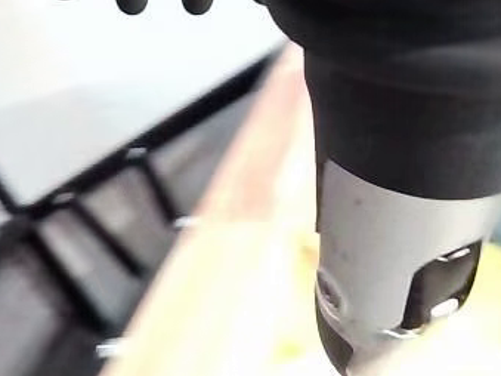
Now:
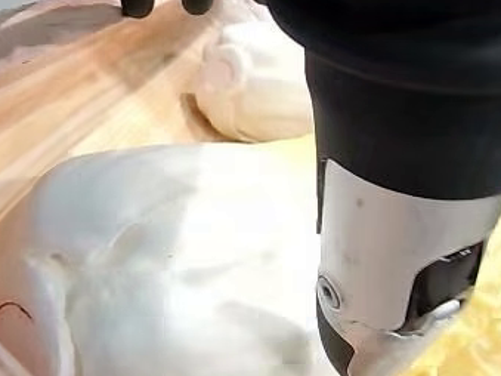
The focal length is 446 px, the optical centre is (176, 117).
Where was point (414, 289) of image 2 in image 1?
on the gripper
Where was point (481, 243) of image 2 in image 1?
on the gripper
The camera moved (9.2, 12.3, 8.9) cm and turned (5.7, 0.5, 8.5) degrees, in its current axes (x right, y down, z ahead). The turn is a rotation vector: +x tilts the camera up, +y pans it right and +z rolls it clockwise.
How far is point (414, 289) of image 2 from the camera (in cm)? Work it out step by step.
In image 1: it moves with the camera, so can't triangulate
Depth by eye ≈ 8.4 cm
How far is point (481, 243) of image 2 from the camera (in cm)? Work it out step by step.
In image 1: it moves with the camera, so can't triangulate
Depth by eye ≈ 8.2 cm
